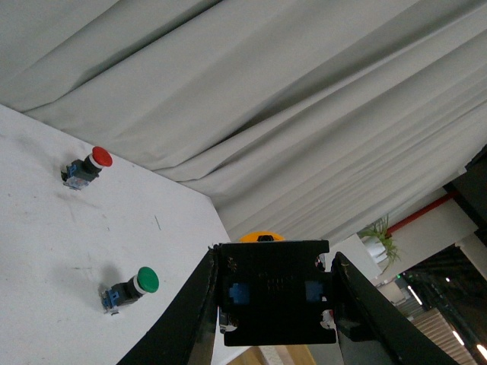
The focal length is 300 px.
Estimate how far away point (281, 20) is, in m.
0.525
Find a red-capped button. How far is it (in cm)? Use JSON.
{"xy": [102, 156], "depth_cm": 48.8}
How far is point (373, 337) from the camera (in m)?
0.067
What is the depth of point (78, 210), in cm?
48.2
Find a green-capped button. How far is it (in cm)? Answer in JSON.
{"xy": [148, 279], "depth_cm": 41.5}
